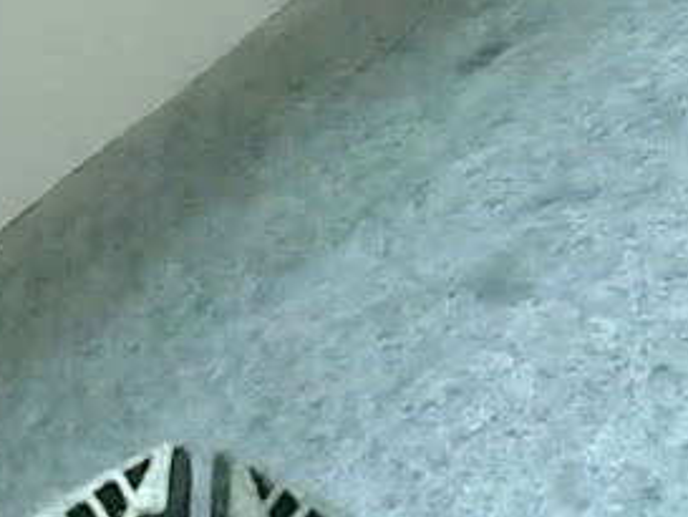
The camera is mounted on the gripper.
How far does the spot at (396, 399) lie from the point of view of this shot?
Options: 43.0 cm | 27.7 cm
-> 27.7 cm
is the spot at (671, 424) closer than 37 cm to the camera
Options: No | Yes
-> Yes
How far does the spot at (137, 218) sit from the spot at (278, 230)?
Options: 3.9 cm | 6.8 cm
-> 6.8 cm
